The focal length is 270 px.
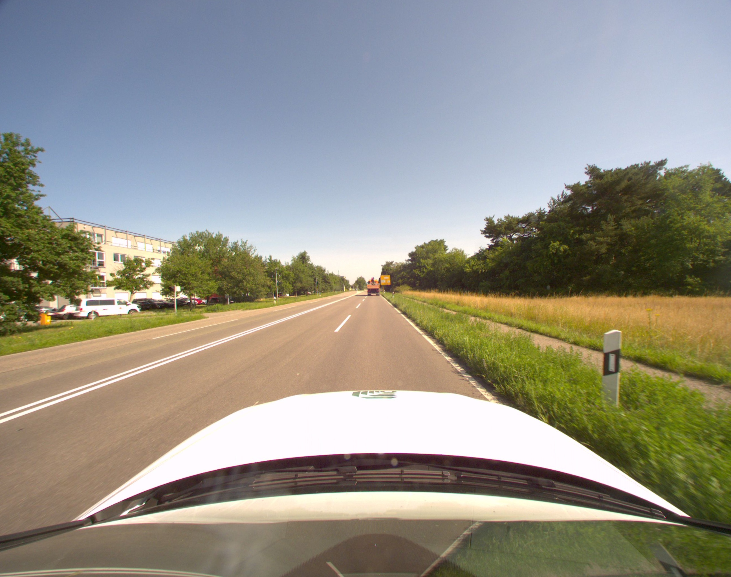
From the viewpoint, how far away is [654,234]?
27.4m

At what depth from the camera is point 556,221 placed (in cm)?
3867

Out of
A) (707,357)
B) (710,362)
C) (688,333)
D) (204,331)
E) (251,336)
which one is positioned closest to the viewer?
(710,362)

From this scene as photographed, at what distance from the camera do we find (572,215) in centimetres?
3737

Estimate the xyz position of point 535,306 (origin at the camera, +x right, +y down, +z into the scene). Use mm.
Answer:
(7109, 847, 11768)

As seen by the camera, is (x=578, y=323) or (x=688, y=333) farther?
(x=578, y=323)

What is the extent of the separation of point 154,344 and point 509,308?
48.1 ft

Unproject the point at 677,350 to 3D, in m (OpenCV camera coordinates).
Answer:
(6.54, 1.33, 5.84)

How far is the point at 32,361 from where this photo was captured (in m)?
6.95

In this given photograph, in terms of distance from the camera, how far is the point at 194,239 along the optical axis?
136 ft

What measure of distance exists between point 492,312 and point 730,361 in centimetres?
846

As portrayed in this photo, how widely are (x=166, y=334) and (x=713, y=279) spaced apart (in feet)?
144

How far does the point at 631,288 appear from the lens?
2974 cm

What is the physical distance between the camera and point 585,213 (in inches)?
1454

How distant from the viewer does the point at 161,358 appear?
628cm

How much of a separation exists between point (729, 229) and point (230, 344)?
140 feet

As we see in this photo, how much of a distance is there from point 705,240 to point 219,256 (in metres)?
60.4

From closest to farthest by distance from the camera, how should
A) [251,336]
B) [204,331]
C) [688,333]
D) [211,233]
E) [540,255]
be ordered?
[688,333] < [251,336] < [204,331] < [540,255] < [211,233]

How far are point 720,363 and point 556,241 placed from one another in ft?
111

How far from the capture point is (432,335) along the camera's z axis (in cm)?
853

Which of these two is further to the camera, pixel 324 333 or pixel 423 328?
pixel 423 328

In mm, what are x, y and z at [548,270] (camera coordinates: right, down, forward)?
(25038, -2231, 38574)

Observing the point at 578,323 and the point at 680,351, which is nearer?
the point at 680,351
